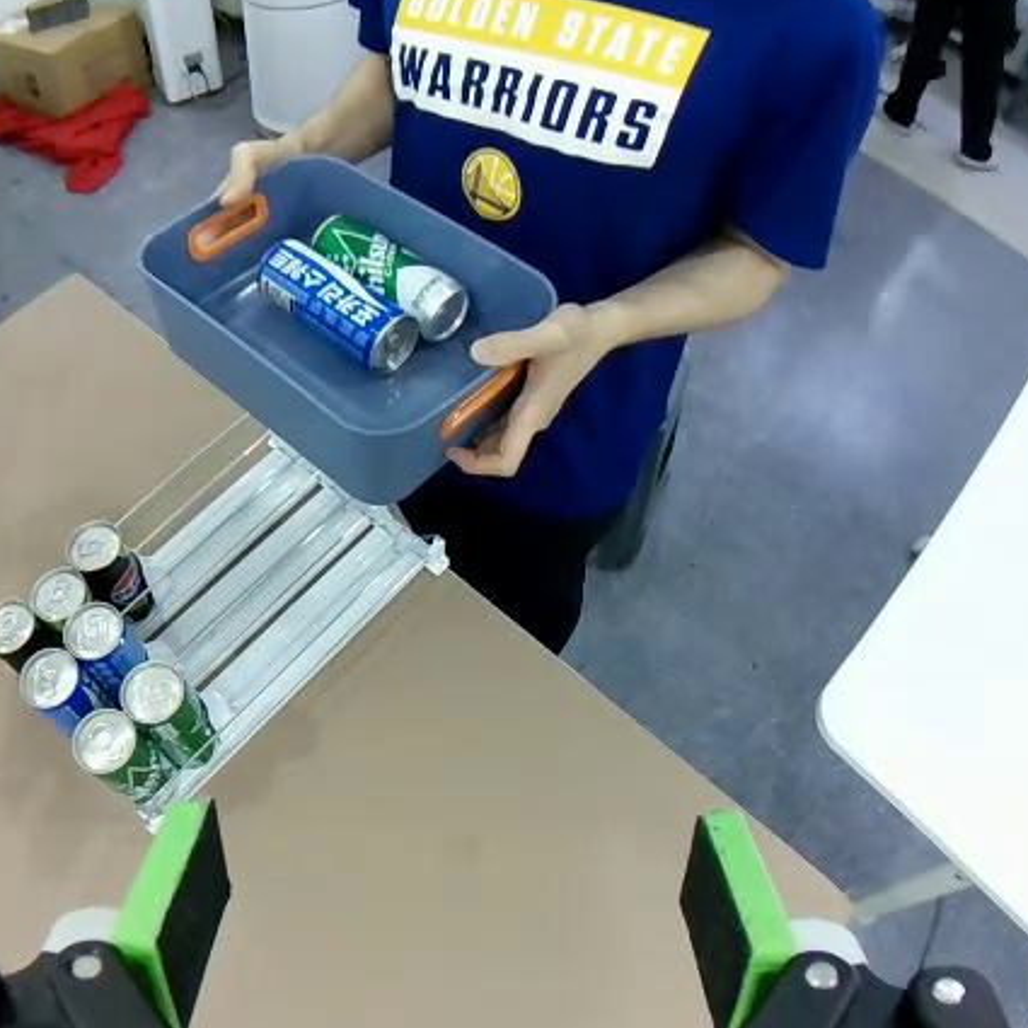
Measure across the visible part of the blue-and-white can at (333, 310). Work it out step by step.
Actual size ≈ 4.9 cm
Edge pixels: (319, 332), (355, 278)
Apparent size = √((355 - 319)² + (332 - 278)²) = 65 px
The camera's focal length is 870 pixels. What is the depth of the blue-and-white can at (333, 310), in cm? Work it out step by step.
Depth = focal length · actual size / apparent size = 870 · 4.9 / 65 = 65.6 cm
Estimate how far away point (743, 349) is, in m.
2.16
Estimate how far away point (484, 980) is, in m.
0.68
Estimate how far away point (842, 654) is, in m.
1.77
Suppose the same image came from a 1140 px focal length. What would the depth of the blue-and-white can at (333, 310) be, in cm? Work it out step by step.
Depth = focal length · actual size / apparent size = 1140 · 4.9 / 65 = 85.9 cm
